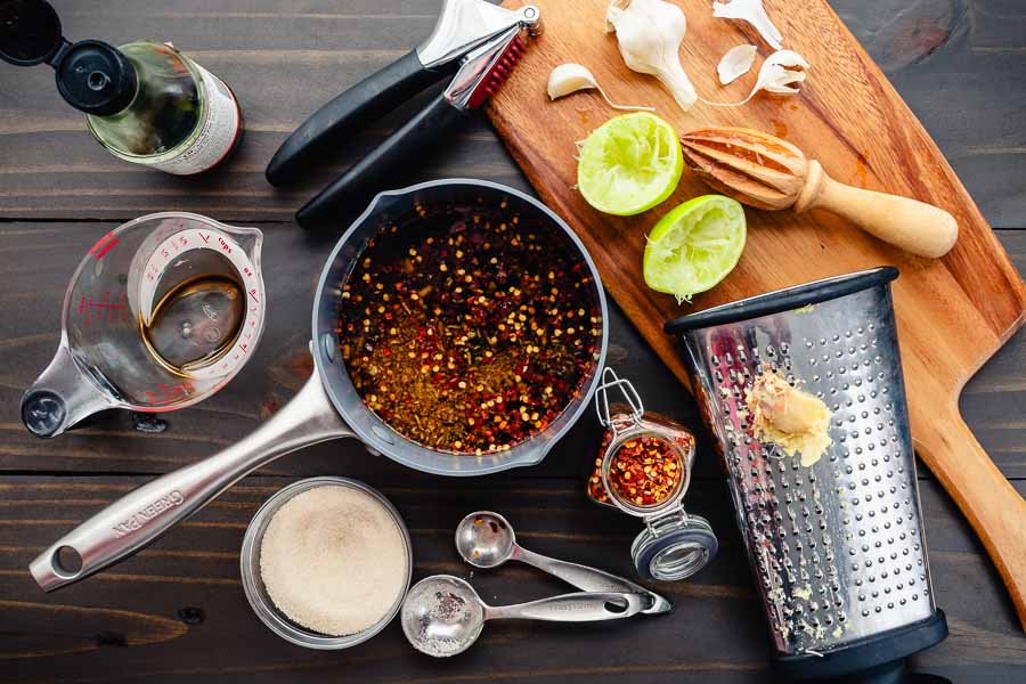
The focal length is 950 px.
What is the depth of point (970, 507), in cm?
53.3
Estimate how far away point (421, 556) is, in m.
0.548
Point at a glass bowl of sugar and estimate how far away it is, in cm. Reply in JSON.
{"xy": [326, 562], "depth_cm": 53.8}
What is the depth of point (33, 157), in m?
0.545
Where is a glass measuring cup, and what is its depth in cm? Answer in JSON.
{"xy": [152, 322], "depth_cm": 51.9}
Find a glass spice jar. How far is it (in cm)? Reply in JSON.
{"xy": [649, 482], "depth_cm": 50.2}
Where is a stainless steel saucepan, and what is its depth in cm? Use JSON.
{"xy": [317, 407], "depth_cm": 47.9}
